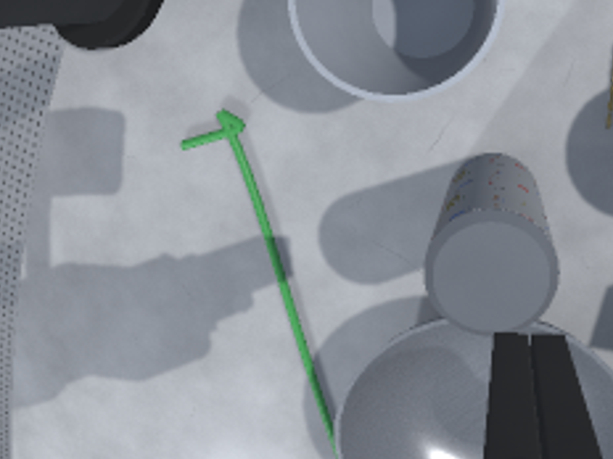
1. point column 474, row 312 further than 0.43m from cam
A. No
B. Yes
A.
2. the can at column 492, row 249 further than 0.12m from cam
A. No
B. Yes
B.
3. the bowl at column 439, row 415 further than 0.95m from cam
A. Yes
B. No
B.
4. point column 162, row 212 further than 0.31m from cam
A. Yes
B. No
A.
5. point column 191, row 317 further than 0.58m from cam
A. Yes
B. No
B.
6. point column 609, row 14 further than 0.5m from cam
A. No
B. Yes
A.
